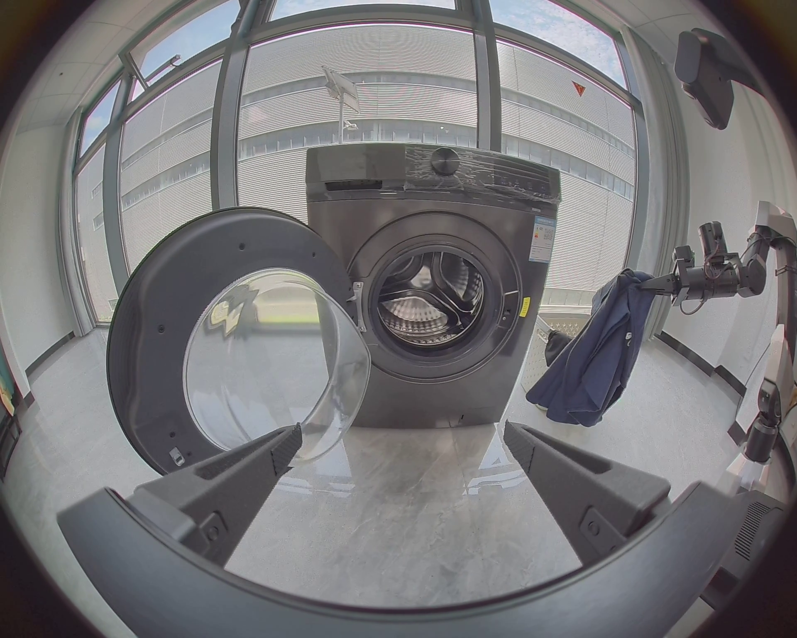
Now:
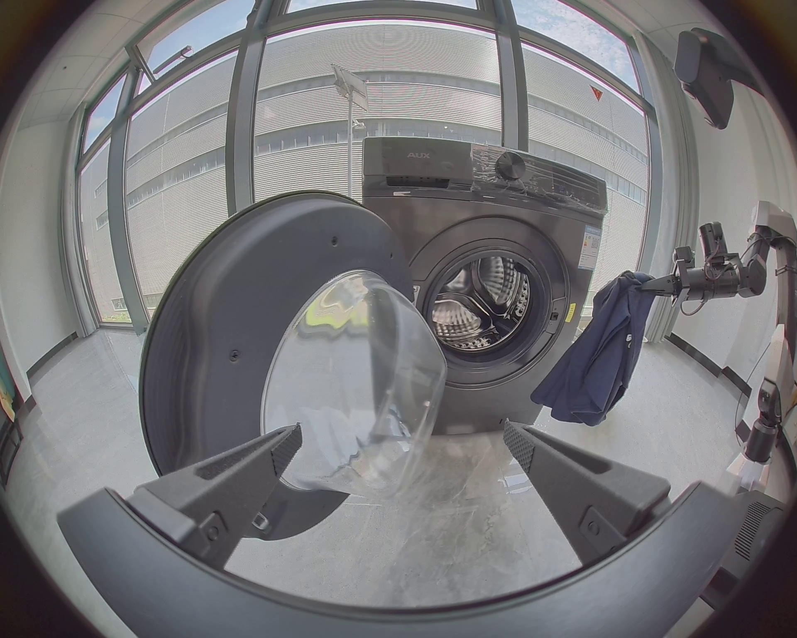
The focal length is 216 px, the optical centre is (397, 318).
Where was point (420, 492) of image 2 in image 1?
[375, 482]
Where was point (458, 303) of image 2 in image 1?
[423, 300]
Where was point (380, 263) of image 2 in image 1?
[299, 261]
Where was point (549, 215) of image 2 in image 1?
[492, 208]
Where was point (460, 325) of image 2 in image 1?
[425, 321]
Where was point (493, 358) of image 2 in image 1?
[447, 352]
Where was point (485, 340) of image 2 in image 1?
[449, 336]
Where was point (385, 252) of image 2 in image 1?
[306, 251]
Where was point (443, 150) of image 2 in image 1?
[378, 154]
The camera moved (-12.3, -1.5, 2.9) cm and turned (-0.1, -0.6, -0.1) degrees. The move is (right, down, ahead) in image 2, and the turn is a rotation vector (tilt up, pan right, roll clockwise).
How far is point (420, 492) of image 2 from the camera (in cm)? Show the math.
Match in image 1: (375, 482)
Lens distortion: too large to triangulate
Depth: about 51.4 cm
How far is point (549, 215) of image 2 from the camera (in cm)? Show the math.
Match in image 1: (492, 208)
Lens distortion: too large to triangulate
Depth: about 38.7 cm
